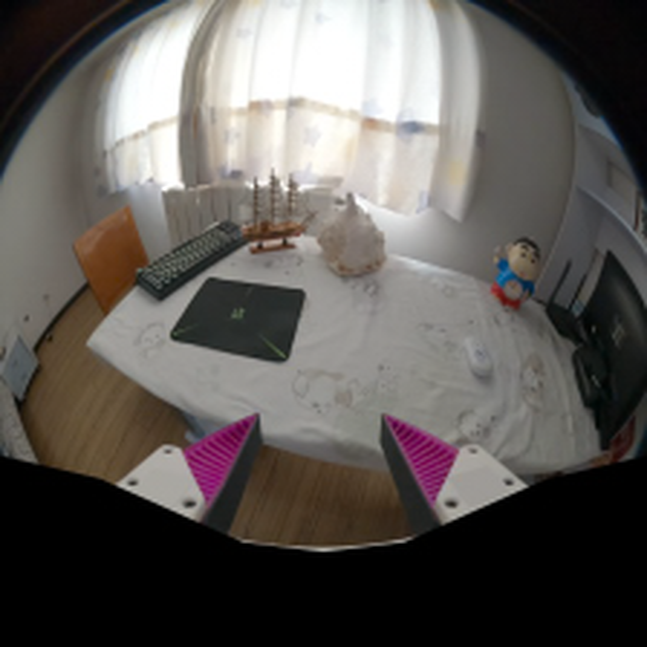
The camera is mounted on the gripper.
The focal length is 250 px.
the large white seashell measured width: 18 centimeters
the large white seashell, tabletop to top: 14 centimeters
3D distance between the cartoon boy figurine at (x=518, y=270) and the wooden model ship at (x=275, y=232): 69 centimeters
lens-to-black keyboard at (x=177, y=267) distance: 55 centimeters
